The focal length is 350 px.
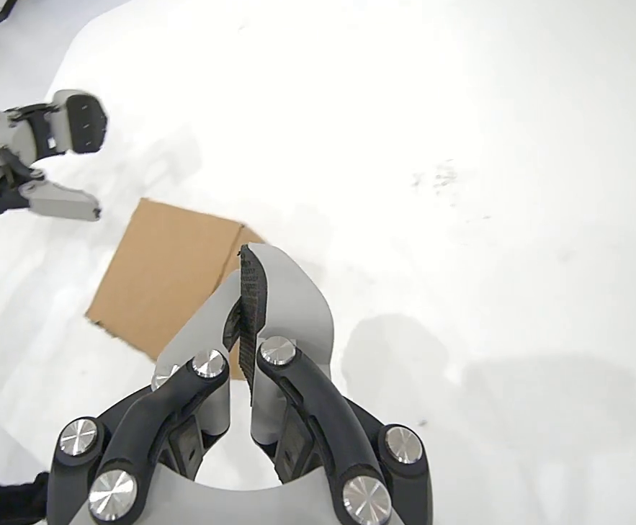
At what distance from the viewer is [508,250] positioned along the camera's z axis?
20.4 centimetres

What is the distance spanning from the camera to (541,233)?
0.661ft

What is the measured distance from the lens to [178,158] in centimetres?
32.0

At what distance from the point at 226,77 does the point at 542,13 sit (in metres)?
0.26

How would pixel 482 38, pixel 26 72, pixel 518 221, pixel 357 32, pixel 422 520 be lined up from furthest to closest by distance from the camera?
pixel 26 72 > pixel 357 32 > pixel 482 38 > pixel 518 221 > pixel 422 520

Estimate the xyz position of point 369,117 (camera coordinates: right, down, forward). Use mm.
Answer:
(32, -103, 261)

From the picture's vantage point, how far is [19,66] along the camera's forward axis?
2.04m

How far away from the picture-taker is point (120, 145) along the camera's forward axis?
0.36m

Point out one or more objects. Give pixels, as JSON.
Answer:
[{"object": "carton", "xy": [163, 276]}]

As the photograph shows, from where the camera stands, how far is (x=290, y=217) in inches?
10.07

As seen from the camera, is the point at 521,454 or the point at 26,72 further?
the point at 26,72

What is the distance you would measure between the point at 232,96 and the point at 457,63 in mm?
192

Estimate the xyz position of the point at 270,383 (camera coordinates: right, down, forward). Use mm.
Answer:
(-13, 30, 82)

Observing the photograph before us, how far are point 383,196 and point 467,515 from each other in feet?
0.58

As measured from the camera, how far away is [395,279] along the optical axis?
218 millimetres

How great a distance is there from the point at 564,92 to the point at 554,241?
0.09 meters

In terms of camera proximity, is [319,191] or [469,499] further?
[319,191]

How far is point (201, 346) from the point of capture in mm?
89
